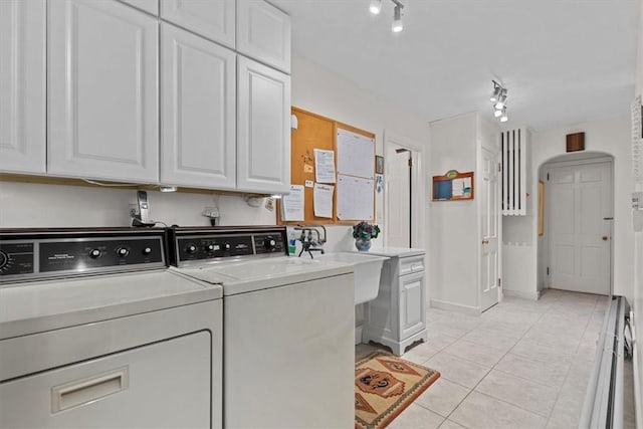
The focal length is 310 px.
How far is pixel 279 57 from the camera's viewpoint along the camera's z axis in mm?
1865

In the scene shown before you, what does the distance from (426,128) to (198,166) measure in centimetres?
330

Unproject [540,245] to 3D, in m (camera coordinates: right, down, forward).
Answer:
(3.49, 0.50, 4.94)

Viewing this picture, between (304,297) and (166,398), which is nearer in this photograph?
(166,398)

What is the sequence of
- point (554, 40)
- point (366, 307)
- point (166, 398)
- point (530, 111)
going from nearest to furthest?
point (166, 398)
point (554, 40)
point (366, 307)
point (530, 111)

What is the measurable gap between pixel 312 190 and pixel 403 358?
159cm

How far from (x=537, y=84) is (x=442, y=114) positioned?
99 centimetres

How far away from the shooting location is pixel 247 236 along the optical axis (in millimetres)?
1713

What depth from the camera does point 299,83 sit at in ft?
8.02

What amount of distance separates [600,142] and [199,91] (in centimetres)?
495

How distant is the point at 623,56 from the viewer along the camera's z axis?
7.92 feet

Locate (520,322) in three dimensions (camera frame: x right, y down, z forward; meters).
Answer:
(2.25, 1.21, 3.49)

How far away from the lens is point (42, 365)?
724 millimetres

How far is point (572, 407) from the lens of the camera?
75.4 inches

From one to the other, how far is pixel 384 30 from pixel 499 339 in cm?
291

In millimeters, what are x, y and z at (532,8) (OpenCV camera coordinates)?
(1287, -1253, 1883)

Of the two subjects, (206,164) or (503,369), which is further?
(503,369)

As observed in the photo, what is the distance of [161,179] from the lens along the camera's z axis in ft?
4.57

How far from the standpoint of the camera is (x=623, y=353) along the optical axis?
238 centimetres

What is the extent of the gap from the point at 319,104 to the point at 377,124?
845 millimetres

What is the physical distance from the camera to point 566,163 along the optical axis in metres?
4.96

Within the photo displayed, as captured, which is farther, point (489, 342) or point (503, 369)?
point (489, 342)

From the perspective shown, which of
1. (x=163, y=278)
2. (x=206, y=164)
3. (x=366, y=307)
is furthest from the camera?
(x=366, y=307)
